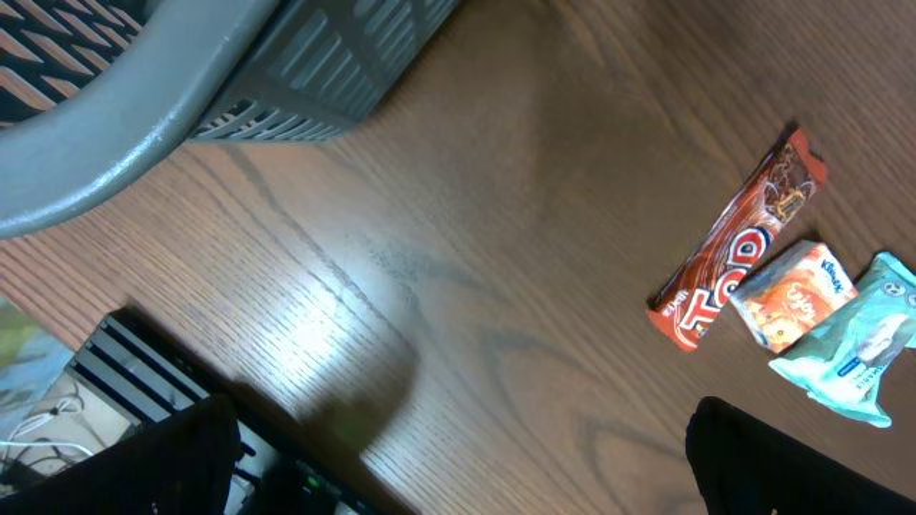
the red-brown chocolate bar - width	1.6 inches
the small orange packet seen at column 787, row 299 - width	2.0 inches
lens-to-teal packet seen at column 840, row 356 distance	13.2 inches
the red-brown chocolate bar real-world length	6.8 inches
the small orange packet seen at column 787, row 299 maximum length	3.0 inches
